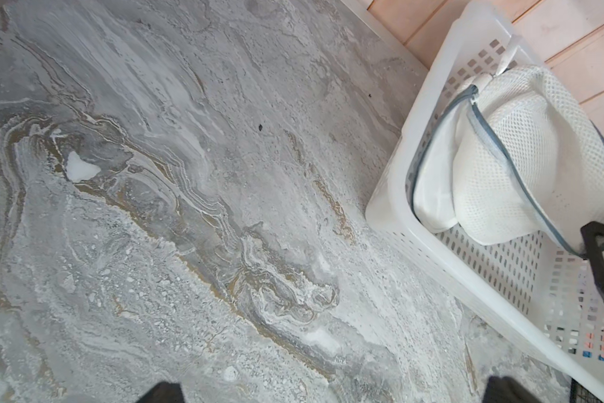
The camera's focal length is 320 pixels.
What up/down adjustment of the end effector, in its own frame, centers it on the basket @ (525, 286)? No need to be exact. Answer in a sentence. The up/down offset of the basket @ (525, 286) from the tool axis, in the tool frame, is 0.18m down.
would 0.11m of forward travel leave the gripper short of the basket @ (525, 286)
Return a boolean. true
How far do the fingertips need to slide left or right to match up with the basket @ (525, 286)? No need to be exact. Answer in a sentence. In the left-right direction, the basket @ (525, 286) is displaced from the claw by 0.24m to the right.
